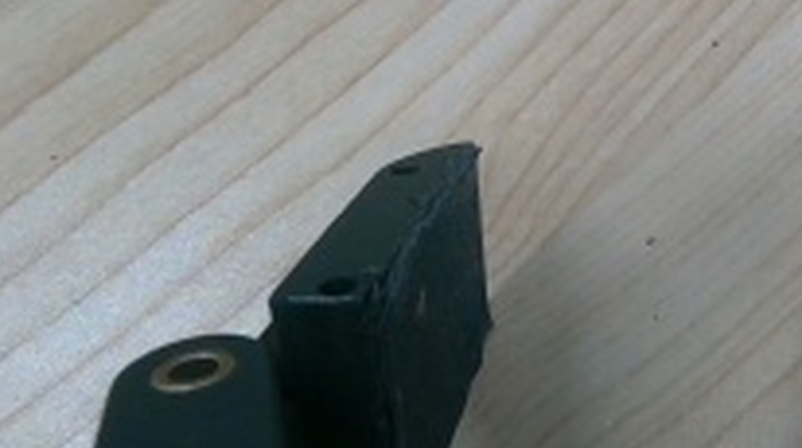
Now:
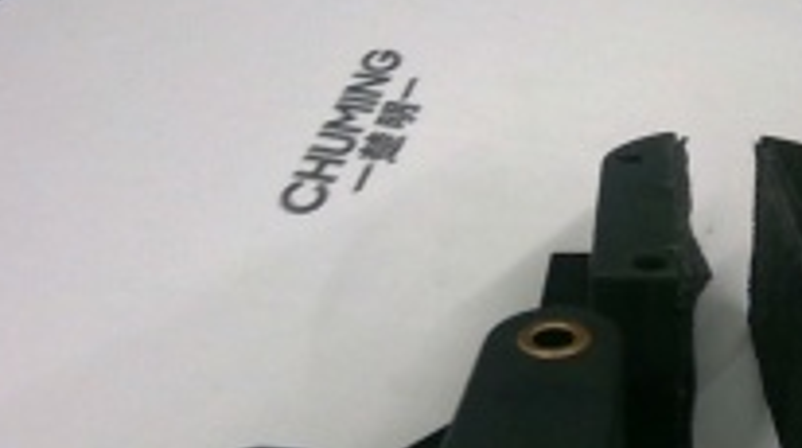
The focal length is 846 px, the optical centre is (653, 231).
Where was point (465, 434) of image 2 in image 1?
on the gripper
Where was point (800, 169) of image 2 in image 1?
on the gripper
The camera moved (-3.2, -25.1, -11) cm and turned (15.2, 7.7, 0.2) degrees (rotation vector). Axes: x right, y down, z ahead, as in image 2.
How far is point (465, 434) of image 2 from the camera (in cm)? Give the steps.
In image 1: it moves with the camera, so can't triangulate
Estimated depth ~ 6.3 cm
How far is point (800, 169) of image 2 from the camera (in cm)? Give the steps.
In image 1: it moves with the camera, so can't triangulate
Estimated depth ~ 10.1 cm
